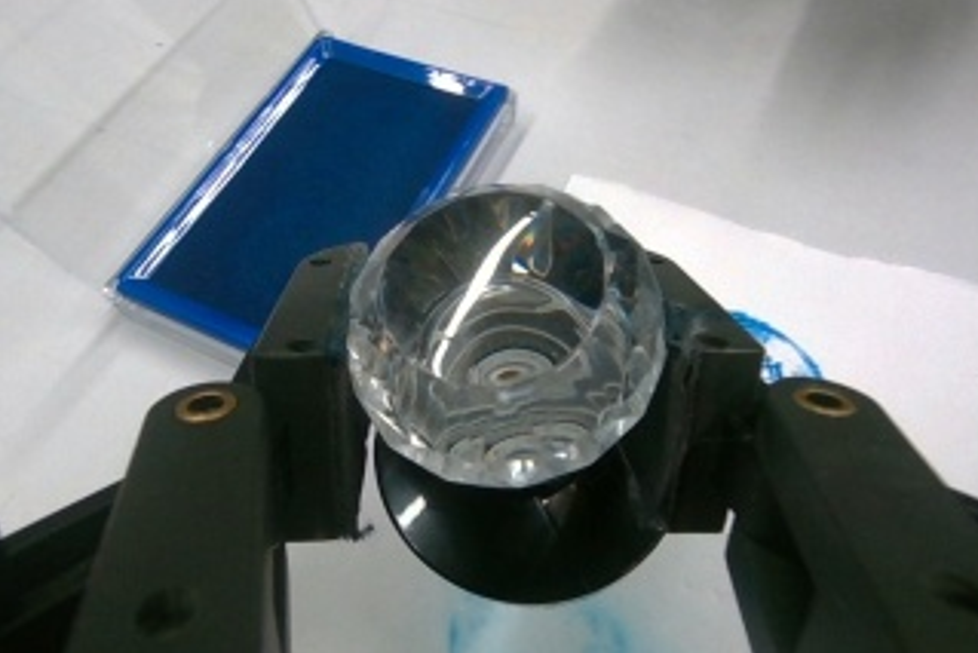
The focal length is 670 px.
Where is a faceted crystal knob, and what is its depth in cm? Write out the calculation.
Pixel: (507, 314)
Endpoints: (351, 337), (663, 337)
Size in pixels = 663 - 351 = 312 px
Actual size ≈ 4.1 cm
Depth = focal length · actual size / size in pixels = 670 · 4.1 / 312 = 8.8 cm
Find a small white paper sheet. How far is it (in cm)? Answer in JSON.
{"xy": [893, 329], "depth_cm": 20.7}
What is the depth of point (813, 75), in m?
0.261
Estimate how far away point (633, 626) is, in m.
0.173
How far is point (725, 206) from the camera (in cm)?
23.4
